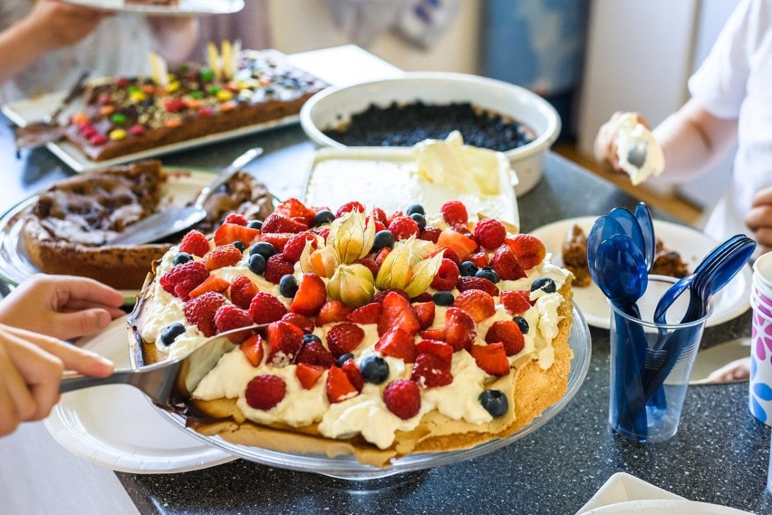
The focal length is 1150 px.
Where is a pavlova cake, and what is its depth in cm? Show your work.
Location: (364, 328)
Edge pixels: (130, 318), (568, 334)
Span in the image = sqrt((568 - 130)^2 + (334 - 318)^2) = 438 px
Actual span ≈ 26.1 cm
Depth = focal length * actual span / span in the image = 1150 * 26.1 / 438 = 68.5 cm
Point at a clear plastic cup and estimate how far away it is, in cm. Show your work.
Location: (652, 365)
Edge pixels: (639, 441), (667, 277)
Span in the image = sqrt((667 - 639)^2 + (441 - 277)^2) = 166 px
Actual span ≈ 10.5 cm
Depth = focal length * actual span / span in the image = 1150 * 10.5 / 166 = 72.7 cm
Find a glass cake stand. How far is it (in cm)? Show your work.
Location: (418, 459)
Edge pixels: (196, 437), (582, 382)
Span in the image = sqrt((582 - 196)^2 + (437 - 382)^2) = 390 px
Actual span ≈ 21.5 cm
Depth = focal length * actual span / span in the image = 1150 * 21.5 / 390 = 63.4 cm
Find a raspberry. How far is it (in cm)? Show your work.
Location: (184, 279)
Edge pixels: (163, 289), (205, 268)
Span in the image = sqrt((205 - 163)^2 + (289 - 268)^2) = 47 px
Actual span ≈ 2.9 cm
Depth = focal length * actual span / span in the image = 1150 * 2.9 / 47 = 71.0 cm
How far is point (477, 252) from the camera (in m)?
0.76
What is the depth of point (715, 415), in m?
0.77
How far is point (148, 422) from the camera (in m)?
0.77
